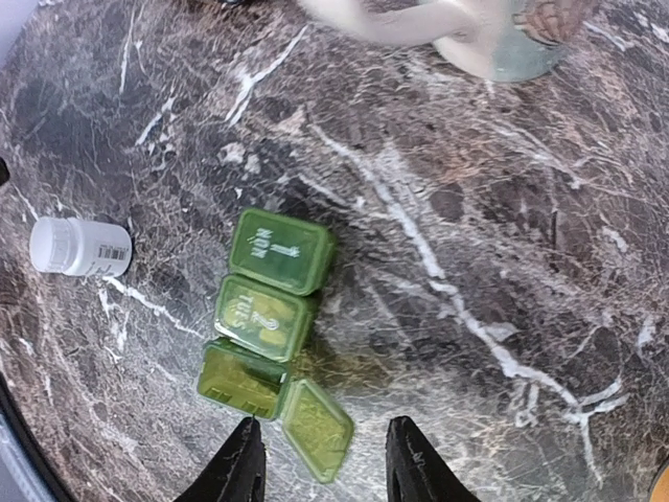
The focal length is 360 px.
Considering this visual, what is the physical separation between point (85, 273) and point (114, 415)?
4.12 inches

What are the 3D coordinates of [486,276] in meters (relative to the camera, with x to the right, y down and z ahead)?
(0.068, 0.010, 0.140)

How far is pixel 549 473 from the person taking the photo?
0.402 ft

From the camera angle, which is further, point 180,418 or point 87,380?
point 87,380

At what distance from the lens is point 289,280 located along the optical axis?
5.50 inches

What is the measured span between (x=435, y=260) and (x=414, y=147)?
51mm

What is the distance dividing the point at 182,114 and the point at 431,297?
0.172 metres

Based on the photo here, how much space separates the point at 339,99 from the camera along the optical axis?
164mm

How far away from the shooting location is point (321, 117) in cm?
16.6

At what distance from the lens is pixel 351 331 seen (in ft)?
0.512

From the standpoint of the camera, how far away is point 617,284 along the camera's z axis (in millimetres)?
121

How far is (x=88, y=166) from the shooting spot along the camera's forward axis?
22.0 centimetres

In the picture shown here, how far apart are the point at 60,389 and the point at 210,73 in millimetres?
265

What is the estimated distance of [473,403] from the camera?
138 millimetres

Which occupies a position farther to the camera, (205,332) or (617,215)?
(205,332)

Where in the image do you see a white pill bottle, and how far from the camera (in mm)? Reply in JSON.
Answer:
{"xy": [78, 247], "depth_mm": 160}

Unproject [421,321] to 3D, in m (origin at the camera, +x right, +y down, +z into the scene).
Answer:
(0.041, 0.030, 0.147)

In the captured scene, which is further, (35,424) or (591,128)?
(35,424)
